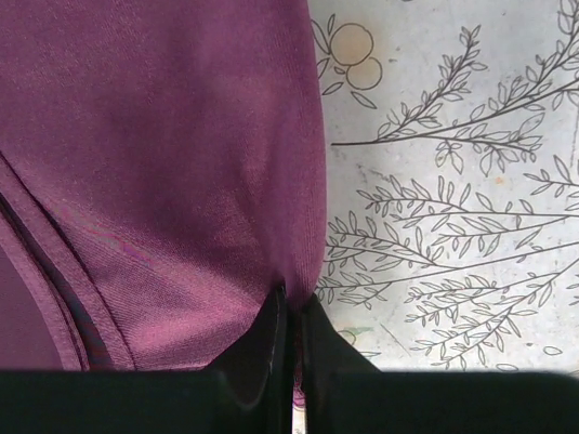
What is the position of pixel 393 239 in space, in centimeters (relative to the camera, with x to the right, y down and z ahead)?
(3.1, 0.7, 13.7)

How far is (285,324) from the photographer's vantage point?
0.111 m

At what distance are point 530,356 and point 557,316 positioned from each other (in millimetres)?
18

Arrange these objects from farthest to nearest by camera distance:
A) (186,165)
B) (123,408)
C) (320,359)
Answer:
(186,165), (320,359), (123,408)

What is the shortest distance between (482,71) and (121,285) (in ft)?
0.405

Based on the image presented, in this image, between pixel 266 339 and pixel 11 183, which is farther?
pixel 11 183

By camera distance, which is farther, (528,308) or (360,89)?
(528,308)

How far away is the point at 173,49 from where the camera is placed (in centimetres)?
11.8

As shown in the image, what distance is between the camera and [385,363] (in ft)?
0.525

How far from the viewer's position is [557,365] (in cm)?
15.2

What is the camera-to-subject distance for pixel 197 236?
140mm

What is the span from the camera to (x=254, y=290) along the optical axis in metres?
0.146

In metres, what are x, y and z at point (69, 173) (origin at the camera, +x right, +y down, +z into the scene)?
(-0.062, -0.012, 0.134)

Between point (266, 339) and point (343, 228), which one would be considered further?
point (343, 228)

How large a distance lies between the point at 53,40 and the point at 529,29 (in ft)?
0.378

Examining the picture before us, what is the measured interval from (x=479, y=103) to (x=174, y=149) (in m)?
0.081

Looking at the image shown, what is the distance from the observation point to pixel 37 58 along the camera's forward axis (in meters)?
0.122

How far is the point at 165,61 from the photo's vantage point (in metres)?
0.119

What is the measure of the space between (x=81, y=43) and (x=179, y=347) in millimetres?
101

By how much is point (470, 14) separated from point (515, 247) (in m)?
0.066

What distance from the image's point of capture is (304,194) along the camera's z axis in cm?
12.8

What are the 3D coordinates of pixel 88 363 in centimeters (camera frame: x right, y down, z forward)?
(-7.4, 5.4, 17.1)

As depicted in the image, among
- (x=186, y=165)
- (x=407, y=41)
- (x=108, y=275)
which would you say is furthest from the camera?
(x=108, y=275)
